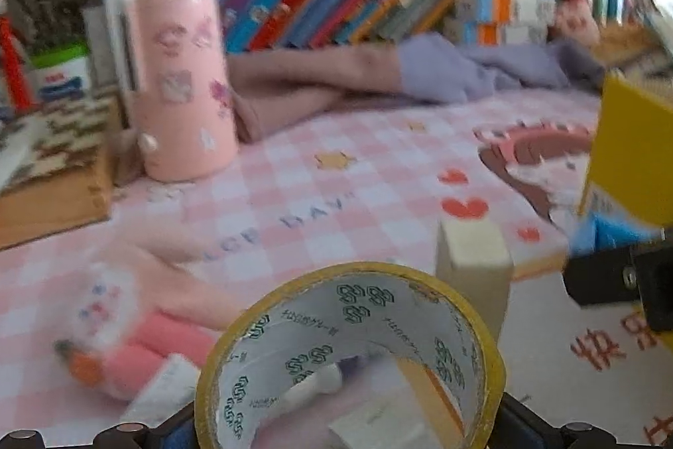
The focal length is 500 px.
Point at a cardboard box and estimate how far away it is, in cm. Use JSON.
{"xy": [672, 157], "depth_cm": 20.9}
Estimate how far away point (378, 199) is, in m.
0.355
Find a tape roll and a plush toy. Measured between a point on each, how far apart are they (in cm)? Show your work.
Tape roll: at (348, 310), depth ≈ 15.4 cm
Plush toy: at (142, 310), depth ≈ 20.5 cm
Offset in the image plane ≈ 9.2 cm
Depth offset = 20.5 − 15.4 = 5.1 cm
Total distance = √(offset in the image plane² + depth offset²) = √(9.2² + 5.1²) = 10.5 cm
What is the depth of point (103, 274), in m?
0.212
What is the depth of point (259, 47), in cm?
57.0
